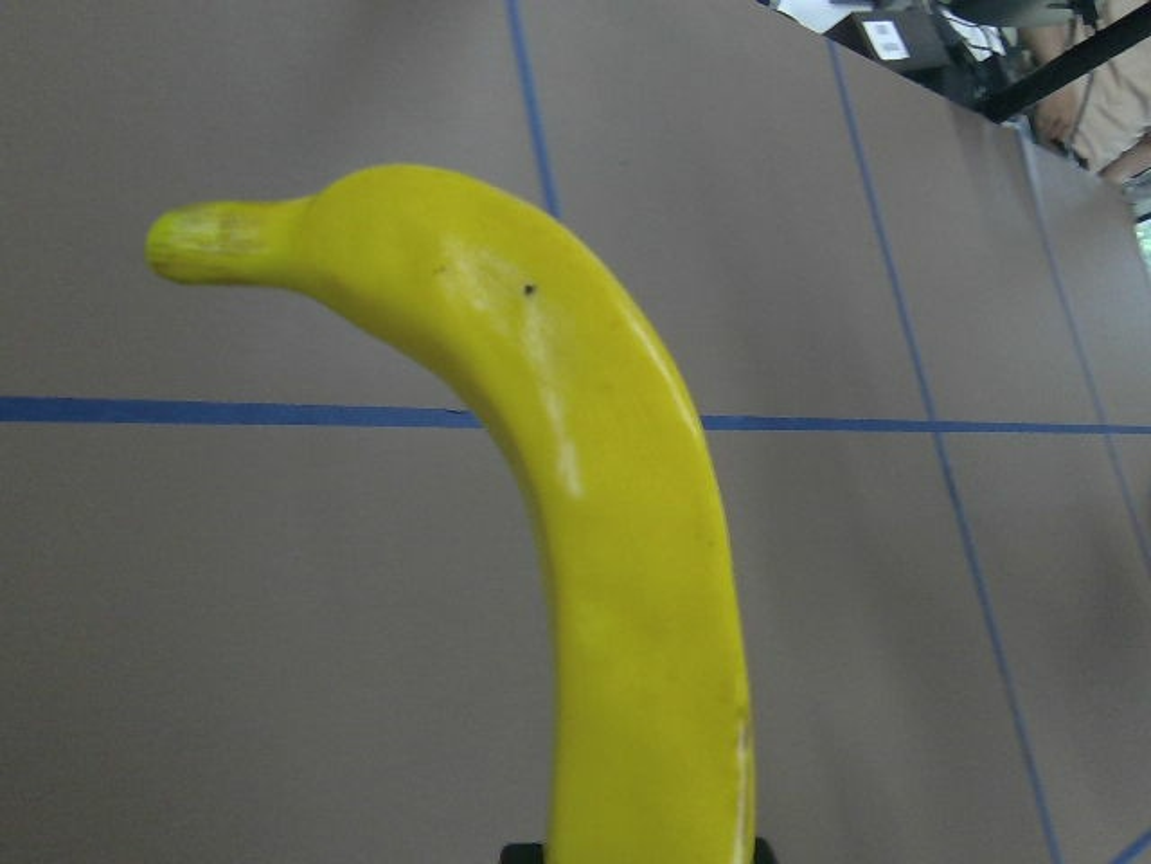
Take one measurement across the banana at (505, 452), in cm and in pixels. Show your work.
Physical span ≈ 14.3 cm
Edge pixels: (329, 187), (752, 824)
Span in pixels = √((752 - 329)² + (824 - 187)²) = 765 px
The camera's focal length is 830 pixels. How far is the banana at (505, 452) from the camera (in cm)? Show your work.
Depth = focal length · physical span / span in pixels = 830 · 14.3 / 765 = 15.5 cm
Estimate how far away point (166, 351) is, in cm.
36.4
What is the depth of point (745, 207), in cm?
68.6
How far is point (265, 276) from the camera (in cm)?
16.6
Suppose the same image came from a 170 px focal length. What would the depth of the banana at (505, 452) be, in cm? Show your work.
Depth = focal length · physical span / span in pixels = 170 · 14.3 / 765 = 3.2 cm
